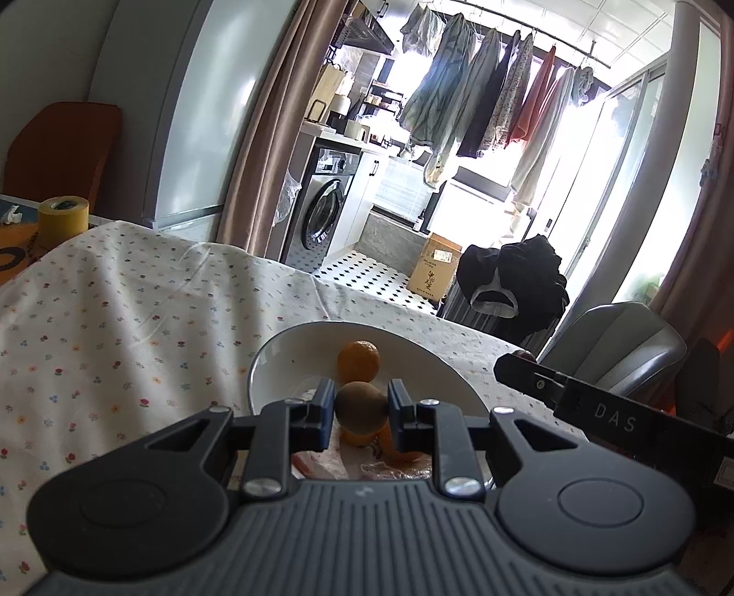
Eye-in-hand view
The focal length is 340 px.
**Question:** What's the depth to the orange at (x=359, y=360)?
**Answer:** Approx. 28.8 centimetres

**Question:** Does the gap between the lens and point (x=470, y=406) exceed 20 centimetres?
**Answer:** Yes

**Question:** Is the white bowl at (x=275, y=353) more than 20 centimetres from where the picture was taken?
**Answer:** Yes

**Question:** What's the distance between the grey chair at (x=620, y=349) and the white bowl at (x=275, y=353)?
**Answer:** Approx. 99.2 centimetres

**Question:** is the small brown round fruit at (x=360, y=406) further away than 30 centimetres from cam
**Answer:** No

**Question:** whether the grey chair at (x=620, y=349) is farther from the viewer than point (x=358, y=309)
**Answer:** Yes

